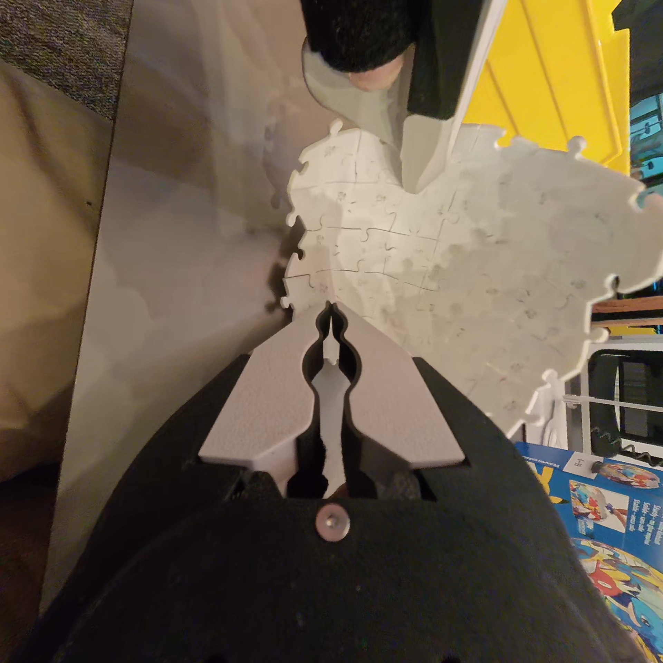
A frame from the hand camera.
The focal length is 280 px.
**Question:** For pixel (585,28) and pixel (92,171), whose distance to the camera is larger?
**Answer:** pixel (585,28)

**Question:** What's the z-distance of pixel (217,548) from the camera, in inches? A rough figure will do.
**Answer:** 2

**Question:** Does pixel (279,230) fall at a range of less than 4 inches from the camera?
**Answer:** No

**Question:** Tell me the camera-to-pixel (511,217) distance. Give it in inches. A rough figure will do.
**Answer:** 5

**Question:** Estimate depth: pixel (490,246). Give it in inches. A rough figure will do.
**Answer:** 5

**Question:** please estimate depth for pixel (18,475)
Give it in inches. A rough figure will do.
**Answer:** 5

